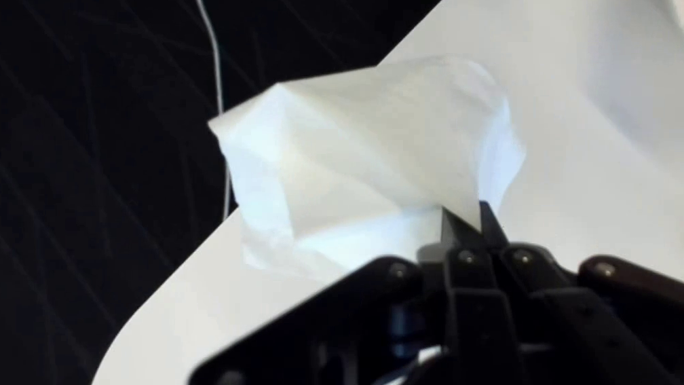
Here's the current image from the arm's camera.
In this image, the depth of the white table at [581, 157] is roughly 31 cm.
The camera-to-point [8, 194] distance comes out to 127 cm.
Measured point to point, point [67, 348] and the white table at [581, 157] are 128 cm apart.
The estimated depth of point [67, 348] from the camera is 123 cm.
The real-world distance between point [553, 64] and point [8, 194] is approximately 135 cm.
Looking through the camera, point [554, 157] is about 31 cm away.
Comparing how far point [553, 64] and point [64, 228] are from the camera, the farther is point [64, 228].
